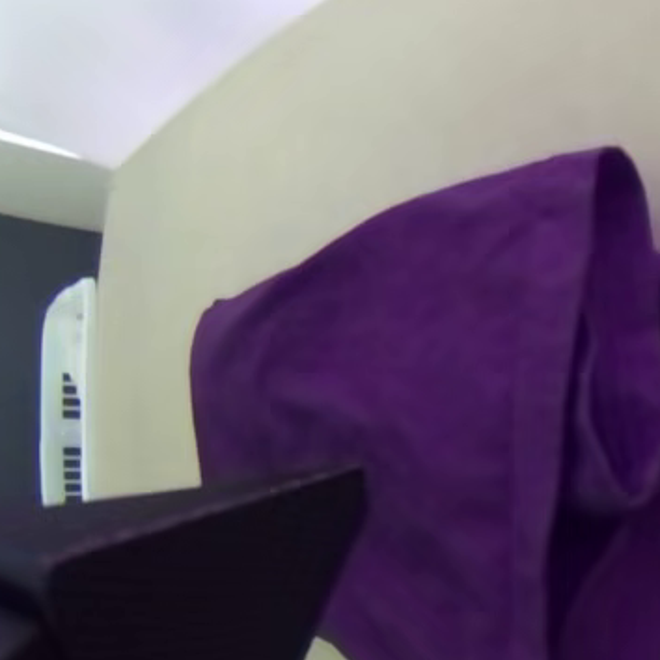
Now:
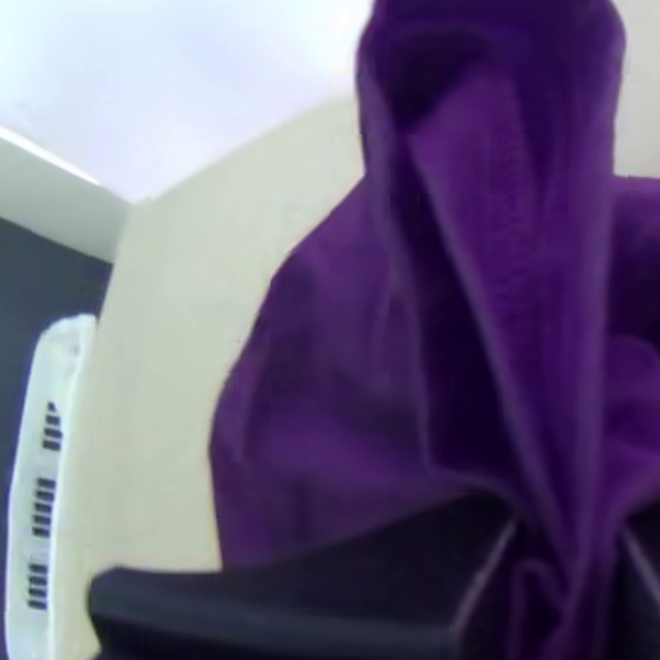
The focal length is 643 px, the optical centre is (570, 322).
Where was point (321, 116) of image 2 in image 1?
[277, 44]
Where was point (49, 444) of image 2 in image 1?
[69, 413]
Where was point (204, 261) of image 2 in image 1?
[184, 201]
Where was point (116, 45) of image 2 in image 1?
[75, 23]
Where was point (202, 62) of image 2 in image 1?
[158, 22]
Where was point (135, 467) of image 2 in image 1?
[147, 402]
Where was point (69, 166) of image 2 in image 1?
[48, 146]
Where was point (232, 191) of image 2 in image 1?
[201, 132]
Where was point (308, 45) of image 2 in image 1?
out of view
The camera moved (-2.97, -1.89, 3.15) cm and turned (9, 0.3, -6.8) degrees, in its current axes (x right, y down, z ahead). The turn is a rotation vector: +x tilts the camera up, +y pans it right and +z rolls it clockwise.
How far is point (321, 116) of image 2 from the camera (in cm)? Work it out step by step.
Match in image 1: (277, 44)
Lens distortion: too large to triangulate
Estimated depth ≈ 40.9 cm
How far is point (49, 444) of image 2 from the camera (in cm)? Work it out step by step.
Match in image 1: (69, 413)
Lens distortion: too large to triangulate
Estimated depth ≈ 76.8 cm
